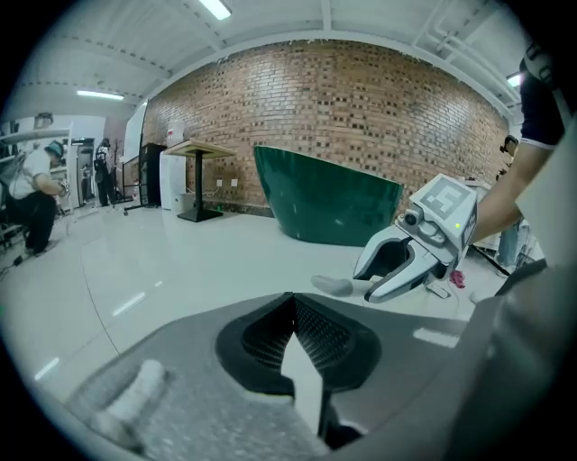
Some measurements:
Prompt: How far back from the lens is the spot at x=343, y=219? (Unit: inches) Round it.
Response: Somewhere near 35 inches.

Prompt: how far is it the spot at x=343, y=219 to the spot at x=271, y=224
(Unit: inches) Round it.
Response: approx 29 inches

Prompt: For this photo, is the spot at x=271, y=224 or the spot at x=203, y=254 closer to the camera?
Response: The spot at x=203, y=254, by the look of it.

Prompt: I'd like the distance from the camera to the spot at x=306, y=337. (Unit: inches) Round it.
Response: Somewhere near 3 inches.

